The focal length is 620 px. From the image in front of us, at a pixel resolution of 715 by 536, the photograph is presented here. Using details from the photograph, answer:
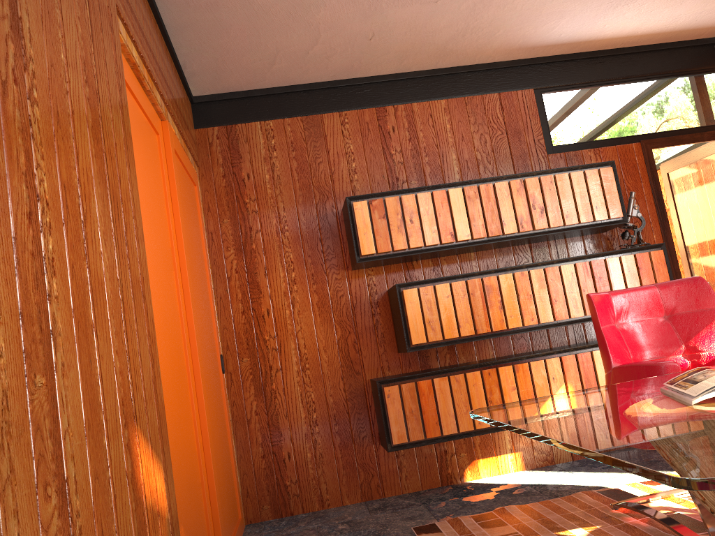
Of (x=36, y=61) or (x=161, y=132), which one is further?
(x=161, y=132)

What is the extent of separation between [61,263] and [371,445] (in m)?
2.77

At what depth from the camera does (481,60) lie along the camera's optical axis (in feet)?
13.1

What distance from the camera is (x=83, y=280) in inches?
51.0

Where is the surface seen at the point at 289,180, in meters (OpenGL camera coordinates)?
(-0.42, 0.54, -3.84)

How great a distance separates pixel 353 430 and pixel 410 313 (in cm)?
80

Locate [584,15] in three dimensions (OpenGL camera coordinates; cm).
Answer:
(133, 148, -363)

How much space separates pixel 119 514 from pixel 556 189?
3087 millimetres

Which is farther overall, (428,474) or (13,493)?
(428,474)

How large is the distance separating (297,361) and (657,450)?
2800 millimetres

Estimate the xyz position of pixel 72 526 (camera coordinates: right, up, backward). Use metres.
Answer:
(-0.48, -0.44, -1.05)

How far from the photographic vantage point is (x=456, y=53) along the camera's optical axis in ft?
12.6

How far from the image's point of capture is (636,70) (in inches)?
164

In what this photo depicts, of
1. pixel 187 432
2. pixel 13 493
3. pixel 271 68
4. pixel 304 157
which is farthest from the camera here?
pixel 304 157

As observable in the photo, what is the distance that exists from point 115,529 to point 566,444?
0.93 metres

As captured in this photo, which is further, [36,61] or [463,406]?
[463,406]

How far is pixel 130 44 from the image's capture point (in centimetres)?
227

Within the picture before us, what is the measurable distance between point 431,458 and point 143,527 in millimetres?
2468

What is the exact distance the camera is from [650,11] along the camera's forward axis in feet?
12.2

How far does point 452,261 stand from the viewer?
387 cm

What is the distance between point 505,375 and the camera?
3.48 meters

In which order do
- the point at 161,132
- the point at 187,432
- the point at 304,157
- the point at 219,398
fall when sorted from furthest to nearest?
the point at 304,157
the point at 219,398
the point at 161,132
the point at 187,432

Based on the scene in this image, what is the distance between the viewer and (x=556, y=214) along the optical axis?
143 inches
